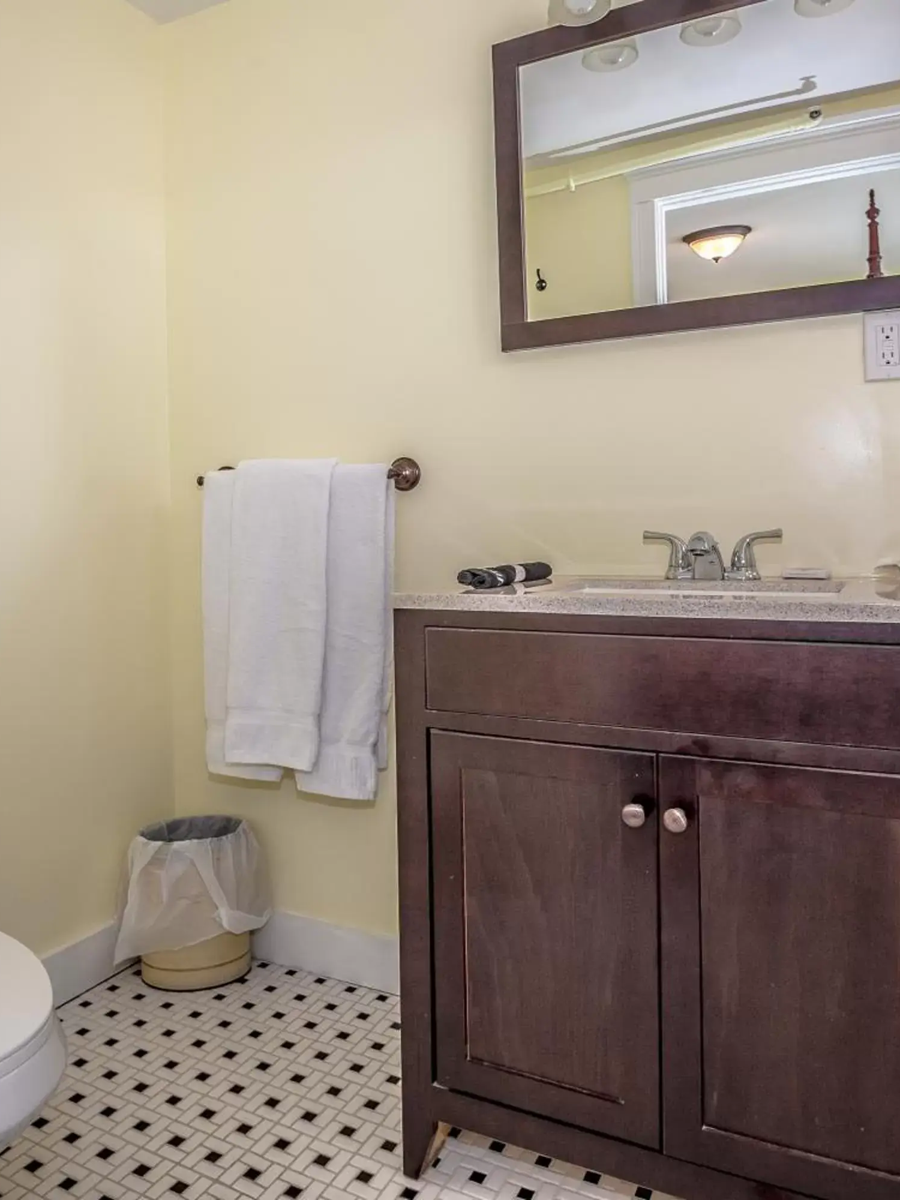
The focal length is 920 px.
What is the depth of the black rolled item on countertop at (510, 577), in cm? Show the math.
Endpoints: (457, 581), (553, 570)
Actual size: about 14.6 cm
Size in pixels = sqrt((553 - 457)^2 + (581 - 570)^2) = 97 px
Depth = focal length * actual size / size in pixels = 920 * 14.6 / 97 = 138.5 cm
